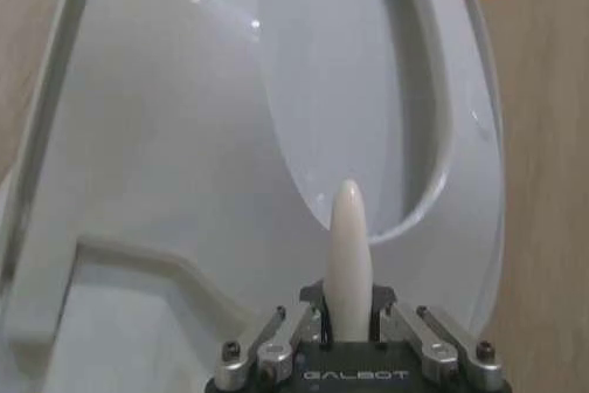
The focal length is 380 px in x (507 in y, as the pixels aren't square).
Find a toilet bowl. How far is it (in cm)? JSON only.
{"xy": [256, 54], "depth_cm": 24.0}
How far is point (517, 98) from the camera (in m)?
0.667
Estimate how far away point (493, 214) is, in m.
0.380
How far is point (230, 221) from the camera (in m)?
0.244
